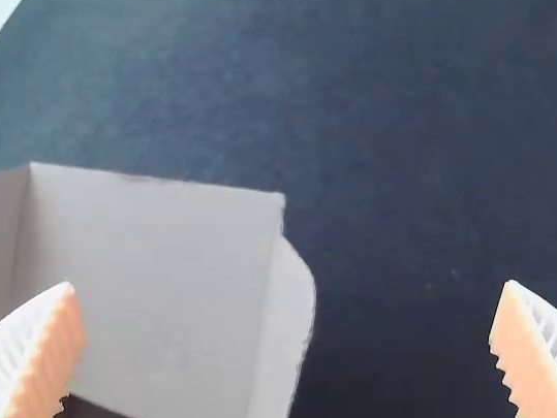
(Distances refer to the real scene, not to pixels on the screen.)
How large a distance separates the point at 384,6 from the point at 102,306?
376 mm

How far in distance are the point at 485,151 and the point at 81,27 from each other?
1.540ft

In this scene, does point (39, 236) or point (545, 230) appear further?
point (545, 230)

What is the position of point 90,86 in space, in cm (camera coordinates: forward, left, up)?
(54.0, 19.1, 12.5)

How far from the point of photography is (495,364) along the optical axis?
32.0 centimetres

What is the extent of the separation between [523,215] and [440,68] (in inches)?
5.92

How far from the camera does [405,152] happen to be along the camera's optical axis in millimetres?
412

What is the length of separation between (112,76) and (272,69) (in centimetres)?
16.9

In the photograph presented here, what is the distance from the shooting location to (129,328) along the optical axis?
0.276 metres

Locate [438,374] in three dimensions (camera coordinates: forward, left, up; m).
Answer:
(0.327, -0.099, -0.102)

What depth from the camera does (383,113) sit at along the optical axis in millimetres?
435

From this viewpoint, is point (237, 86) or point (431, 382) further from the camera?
point (237, 86)

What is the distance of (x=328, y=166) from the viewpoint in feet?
1.388

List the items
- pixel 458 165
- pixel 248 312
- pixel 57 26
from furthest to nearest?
1. pixel 57 26
2. pixel 458 165
3. pixel 248 312

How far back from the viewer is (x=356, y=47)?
18.81 inches

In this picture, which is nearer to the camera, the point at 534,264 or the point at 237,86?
the point at 534,264

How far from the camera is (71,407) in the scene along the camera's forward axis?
368mm

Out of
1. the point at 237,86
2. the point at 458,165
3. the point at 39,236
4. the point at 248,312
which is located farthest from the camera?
the point at 237,86

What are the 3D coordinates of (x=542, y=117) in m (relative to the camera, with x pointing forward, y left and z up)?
(0.399, -0.207, 0.073)

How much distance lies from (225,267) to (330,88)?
24.5cm

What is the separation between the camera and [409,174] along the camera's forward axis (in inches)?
15.84

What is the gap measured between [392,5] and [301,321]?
0.404 metres

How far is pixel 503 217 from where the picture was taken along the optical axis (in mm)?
367
